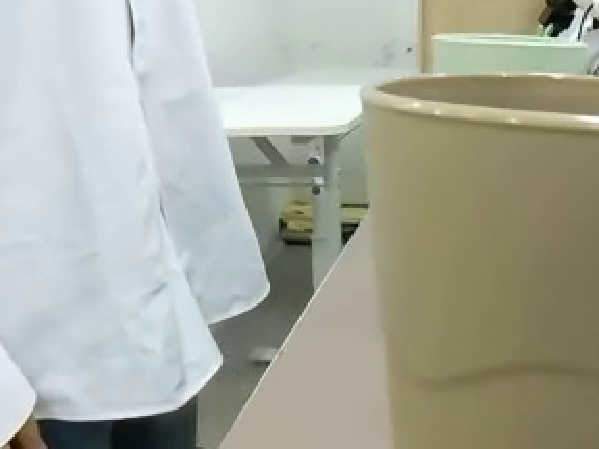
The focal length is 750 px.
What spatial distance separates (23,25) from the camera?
0.488 meters

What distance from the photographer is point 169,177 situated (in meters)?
0.639

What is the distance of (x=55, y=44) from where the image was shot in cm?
50.0

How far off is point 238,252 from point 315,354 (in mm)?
312

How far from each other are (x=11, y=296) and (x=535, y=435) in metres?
0.453

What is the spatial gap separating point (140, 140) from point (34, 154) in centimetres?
8.0

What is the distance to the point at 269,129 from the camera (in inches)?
47.05

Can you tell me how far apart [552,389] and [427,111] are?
0.050 meters

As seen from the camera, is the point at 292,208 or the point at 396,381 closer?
the point at 396,381

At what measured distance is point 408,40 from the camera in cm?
374.4

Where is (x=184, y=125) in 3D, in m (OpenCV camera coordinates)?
(-0.100, -0.086, 0.648)

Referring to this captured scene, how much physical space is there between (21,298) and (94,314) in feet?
0.176

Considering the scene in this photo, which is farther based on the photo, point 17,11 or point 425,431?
point 17,11

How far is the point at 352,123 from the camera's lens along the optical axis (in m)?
1.219

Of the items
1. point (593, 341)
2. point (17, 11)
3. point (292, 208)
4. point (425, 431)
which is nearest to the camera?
point (593, 341)

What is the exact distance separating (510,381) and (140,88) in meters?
0.535

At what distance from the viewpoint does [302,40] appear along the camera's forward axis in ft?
12.531

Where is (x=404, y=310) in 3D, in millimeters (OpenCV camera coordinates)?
(18, 15, 131)

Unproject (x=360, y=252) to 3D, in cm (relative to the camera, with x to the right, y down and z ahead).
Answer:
(4.3, 2.0, 53.5)

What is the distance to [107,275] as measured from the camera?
524 mm

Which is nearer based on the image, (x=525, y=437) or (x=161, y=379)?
(x=525, y=437)

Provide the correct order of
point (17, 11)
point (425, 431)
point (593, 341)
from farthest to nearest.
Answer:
point (17, 11), point (425, 431), point (593, 341)

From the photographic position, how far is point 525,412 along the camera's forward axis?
0.394 ft
